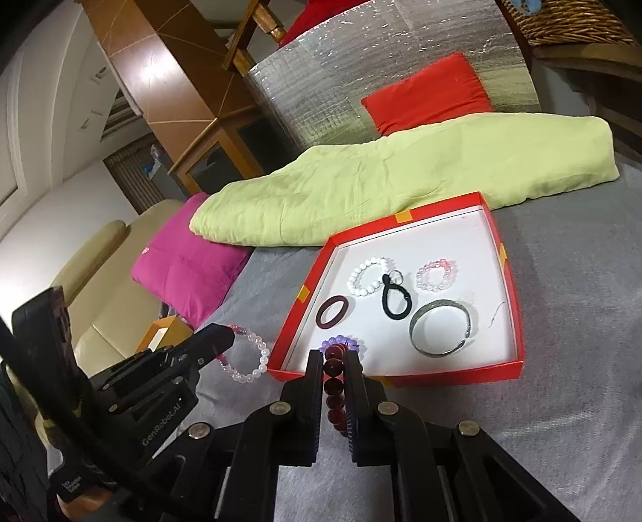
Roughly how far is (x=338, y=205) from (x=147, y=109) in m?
1.136

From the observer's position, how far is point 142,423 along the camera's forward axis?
8.8 cm

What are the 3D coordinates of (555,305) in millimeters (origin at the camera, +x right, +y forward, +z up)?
(216, 167, -34)

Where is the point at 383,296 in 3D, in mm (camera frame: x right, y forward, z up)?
(69, 285, -39)

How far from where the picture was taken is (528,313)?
181 millimetres

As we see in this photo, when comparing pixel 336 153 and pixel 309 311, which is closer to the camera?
pixel 309 311

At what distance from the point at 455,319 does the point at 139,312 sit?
836 millimetres

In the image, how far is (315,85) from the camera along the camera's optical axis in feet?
2.734

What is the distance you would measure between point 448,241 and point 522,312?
0.146 meters

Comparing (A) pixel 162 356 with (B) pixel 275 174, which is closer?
(A) pixel 162 356

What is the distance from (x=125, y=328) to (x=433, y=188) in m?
0.869

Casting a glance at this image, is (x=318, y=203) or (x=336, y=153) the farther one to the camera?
(x=336, y=153)

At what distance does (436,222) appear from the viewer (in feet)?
1.179

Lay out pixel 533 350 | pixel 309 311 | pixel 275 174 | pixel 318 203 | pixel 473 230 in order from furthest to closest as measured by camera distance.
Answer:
pixel 275 174 → pixel 318 203 → pixel 309 311 → pixel 473 230 → pixel 533 350

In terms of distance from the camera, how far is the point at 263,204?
1.692ft

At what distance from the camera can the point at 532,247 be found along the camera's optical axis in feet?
0.762

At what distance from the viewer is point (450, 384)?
0.581 feet

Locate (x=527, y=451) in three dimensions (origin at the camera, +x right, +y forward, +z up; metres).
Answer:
(0.141, 0.099, -0.124)

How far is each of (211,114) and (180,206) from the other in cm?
45.9

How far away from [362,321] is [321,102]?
90.2 centimetres

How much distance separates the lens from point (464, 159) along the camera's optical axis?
0.357m

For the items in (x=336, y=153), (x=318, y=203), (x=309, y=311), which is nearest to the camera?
(x=309, y=311)

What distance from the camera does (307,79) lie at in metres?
0.822
